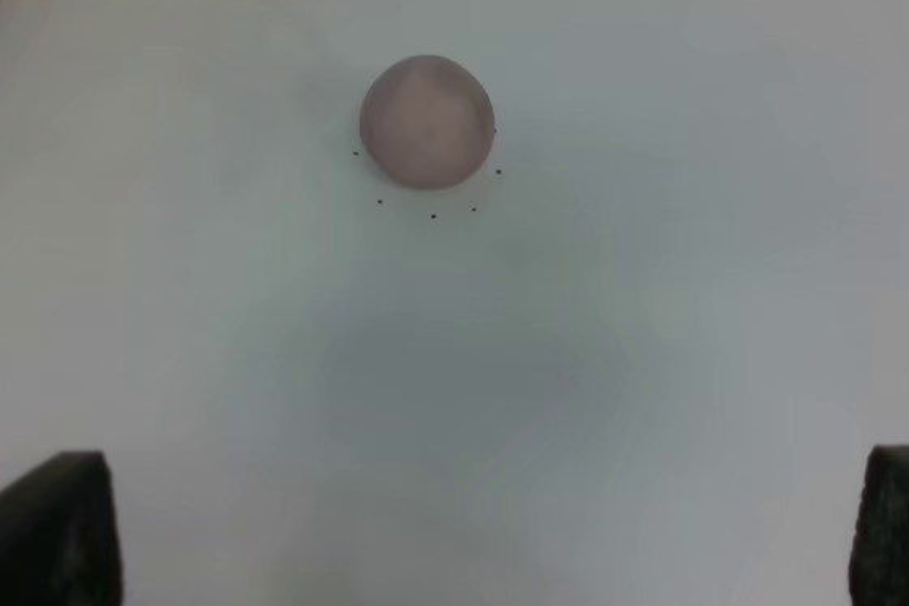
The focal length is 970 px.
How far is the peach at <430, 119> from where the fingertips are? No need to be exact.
36 cm from the fingertips.
